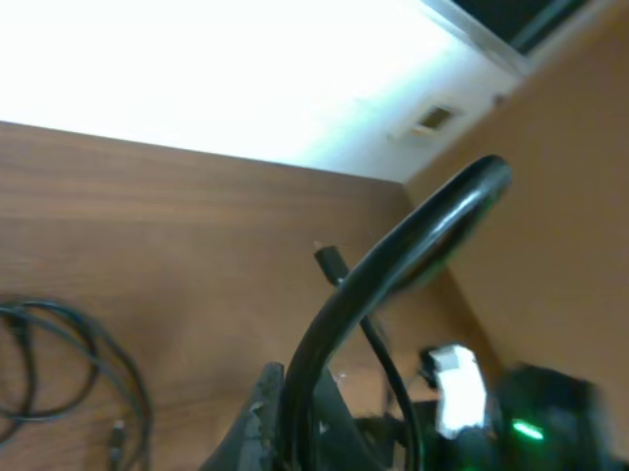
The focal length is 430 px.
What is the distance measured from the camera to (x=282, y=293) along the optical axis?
669mm

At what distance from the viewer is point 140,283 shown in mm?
530

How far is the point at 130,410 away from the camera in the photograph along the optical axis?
17.45 inches

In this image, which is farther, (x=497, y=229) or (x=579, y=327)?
(x=497, y=229)

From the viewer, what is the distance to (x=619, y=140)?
83.3cm

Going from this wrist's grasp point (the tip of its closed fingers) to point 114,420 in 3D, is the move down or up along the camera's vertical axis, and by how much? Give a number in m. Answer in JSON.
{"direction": "down", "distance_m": 0.157}

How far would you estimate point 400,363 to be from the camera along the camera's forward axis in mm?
754

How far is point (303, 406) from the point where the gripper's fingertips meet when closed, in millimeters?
20

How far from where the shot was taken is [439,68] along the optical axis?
793 millimetres

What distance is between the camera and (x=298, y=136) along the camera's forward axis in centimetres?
80.8

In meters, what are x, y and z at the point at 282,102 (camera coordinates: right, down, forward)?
(-0.054, -0.222, 0.709)

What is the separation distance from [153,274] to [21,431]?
0.222 metres

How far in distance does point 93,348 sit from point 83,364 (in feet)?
0.064

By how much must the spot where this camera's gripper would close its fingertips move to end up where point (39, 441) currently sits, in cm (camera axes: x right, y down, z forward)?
(-25.0, 15.7, 28.7)

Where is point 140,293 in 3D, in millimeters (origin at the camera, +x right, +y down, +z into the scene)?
(-216, 73, 523)

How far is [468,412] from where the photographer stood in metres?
0.379

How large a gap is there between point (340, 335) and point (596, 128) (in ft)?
3.243

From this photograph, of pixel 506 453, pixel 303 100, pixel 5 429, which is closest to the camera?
pixel 506 453

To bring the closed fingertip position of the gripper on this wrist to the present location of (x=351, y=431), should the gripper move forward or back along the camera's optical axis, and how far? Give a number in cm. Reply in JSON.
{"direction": "back", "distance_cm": 3.0}

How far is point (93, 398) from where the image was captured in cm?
42.8

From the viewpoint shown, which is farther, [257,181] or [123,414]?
[257,181]

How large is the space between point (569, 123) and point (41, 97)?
0.953 metres

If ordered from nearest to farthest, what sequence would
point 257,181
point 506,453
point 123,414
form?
point 506,453
point 123,414
point 257,181

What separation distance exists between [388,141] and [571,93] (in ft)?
1.266

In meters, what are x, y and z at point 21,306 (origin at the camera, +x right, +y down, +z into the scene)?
(-0.305, 0.074, 0.431)

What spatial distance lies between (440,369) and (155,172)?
19.40 inches

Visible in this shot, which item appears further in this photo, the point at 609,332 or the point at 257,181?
the point at 609,332
